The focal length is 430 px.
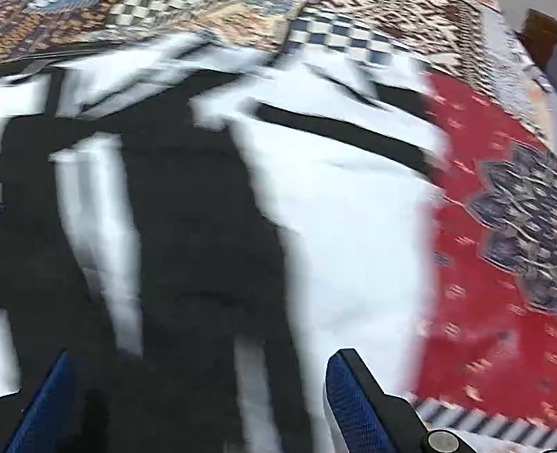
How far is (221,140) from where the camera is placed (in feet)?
0.61

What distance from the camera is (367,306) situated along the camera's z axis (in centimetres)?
15.6

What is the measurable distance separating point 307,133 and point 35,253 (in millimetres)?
130

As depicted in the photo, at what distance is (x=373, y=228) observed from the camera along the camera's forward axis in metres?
0.17

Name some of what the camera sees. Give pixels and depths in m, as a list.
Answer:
- black-and-white garment (184,221): 0.160 m

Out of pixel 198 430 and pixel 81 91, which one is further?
pixel 81 91

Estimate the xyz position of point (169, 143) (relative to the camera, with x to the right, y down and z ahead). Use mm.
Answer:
(-47, -37, 183)

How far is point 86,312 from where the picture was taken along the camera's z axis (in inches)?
5.34

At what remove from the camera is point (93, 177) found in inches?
6.65

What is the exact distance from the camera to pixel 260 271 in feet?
0.50

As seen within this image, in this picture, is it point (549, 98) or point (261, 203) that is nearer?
point (261, 203)

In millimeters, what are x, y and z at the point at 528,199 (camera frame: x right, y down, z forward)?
(134, -16, 198)

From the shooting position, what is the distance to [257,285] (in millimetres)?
151

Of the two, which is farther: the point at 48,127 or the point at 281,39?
the point at 281,39

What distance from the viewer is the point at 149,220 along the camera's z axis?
0.522 feet

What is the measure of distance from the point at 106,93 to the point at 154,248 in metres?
0.10

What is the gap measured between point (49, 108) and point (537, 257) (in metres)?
0.25
